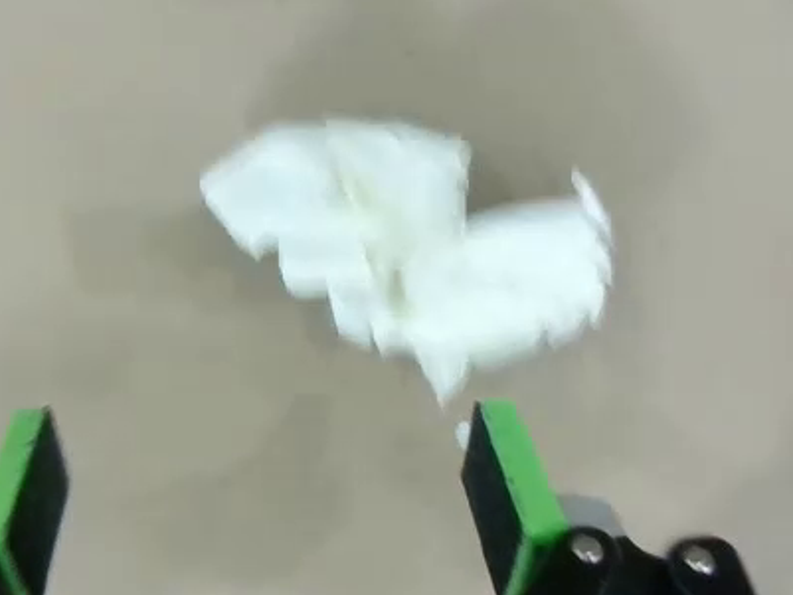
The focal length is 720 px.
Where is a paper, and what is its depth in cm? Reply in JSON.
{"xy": [358, 204], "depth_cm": 16.8}
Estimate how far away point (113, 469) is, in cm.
24.4
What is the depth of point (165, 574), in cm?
26.3
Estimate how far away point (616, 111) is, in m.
0.183
